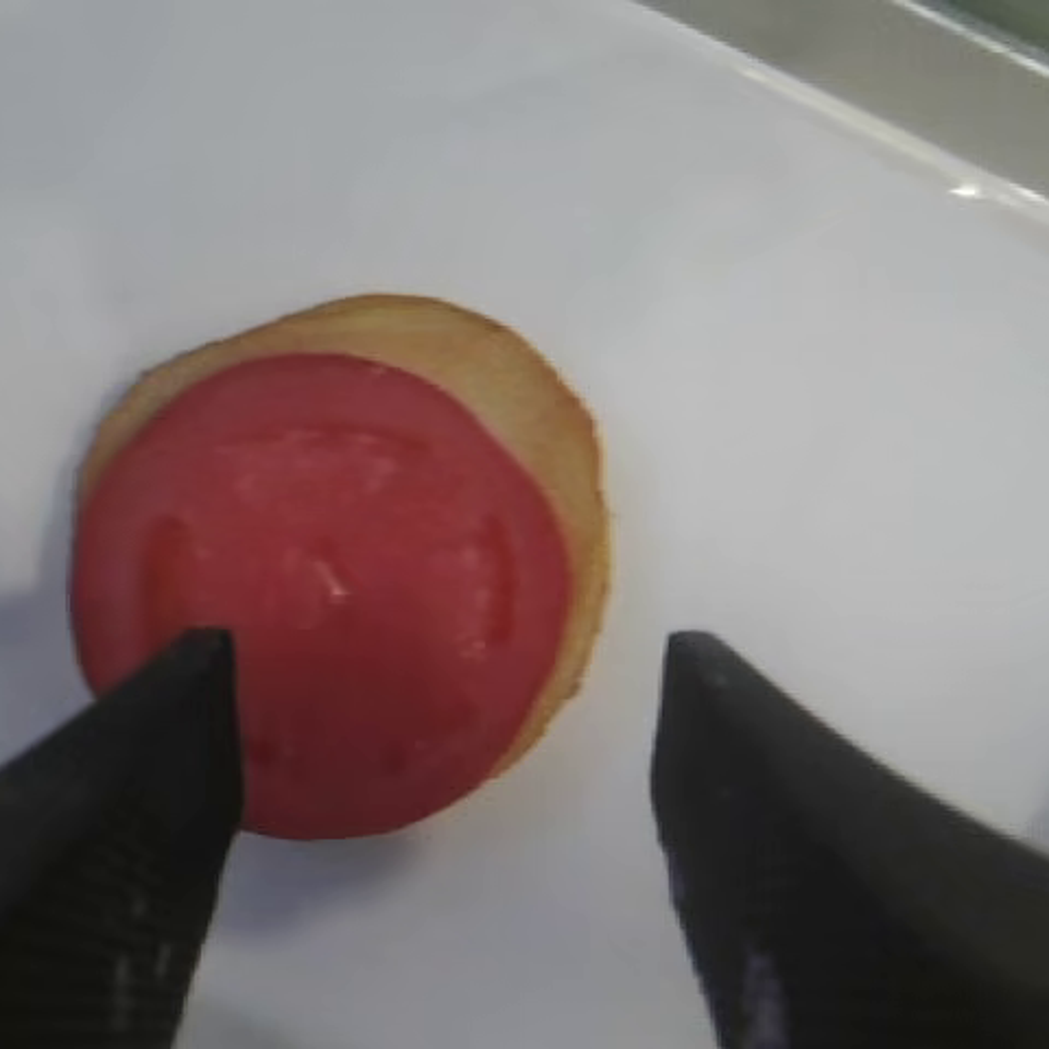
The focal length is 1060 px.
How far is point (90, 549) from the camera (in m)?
0.177
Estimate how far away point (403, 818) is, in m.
0.182
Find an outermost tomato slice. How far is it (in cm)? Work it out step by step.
Position in the image: (315, 503)
Endpoints: (144, 426), (506, 753)
Size in the image = sqrt((506 - 144)^2 + (753 - 426)^2) = 488 px
Actual size: about 8.1 cm
Distance from the camera = focal length * actual size / size in the image = 1060 * 8.1 / 488 = 17.6 cm
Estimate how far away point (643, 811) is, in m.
0.205
